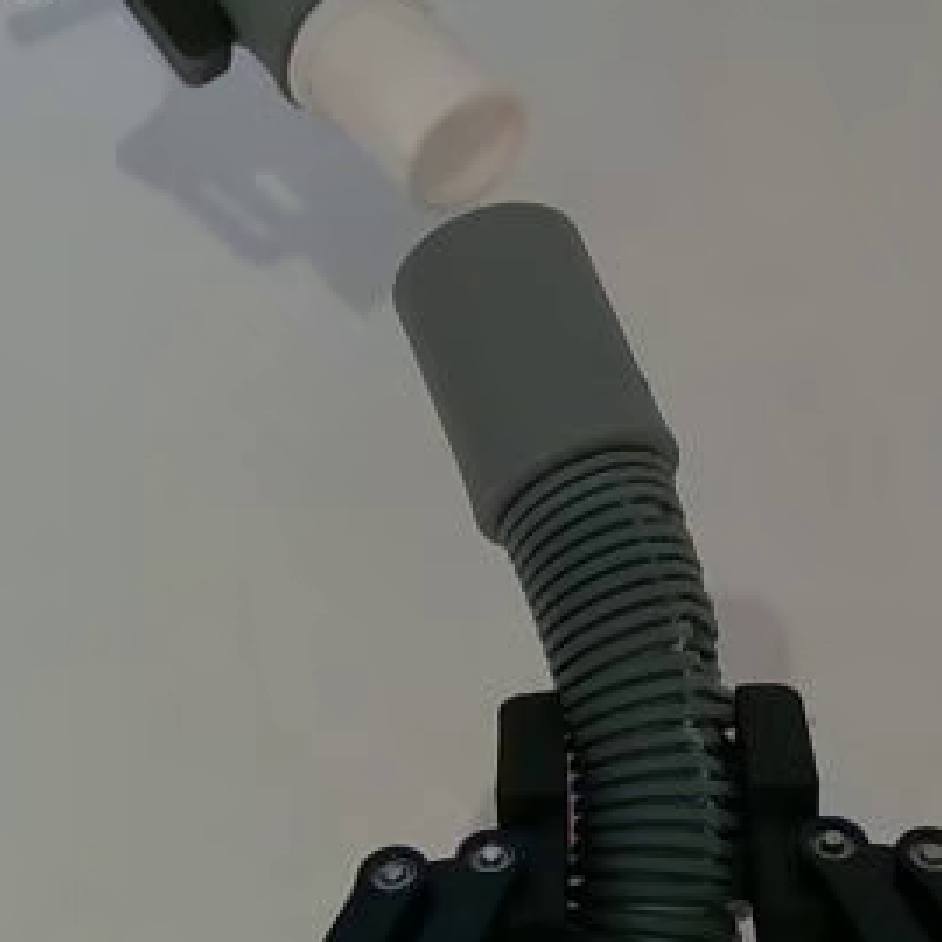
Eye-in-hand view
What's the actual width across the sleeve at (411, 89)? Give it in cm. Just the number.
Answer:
2.0
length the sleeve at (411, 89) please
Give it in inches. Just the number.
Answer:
1.4
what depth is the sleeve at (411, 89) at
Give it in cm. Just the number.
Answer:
19.1
